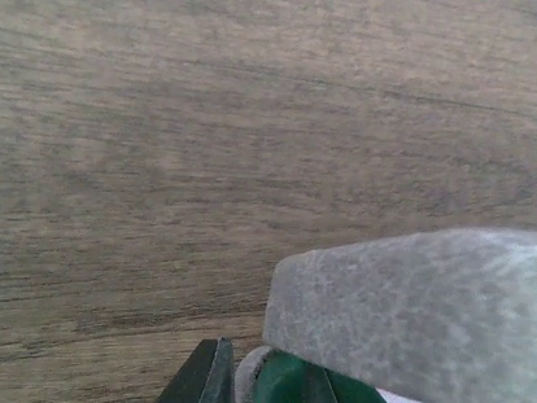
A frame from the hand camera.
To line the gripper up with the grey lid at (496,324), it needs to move 2.1 centimetres to the right.
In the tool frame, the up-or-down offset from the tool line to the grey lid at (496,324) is 4.0 centimetres up.
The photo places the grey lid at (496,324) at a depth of 4.7 centimetres.
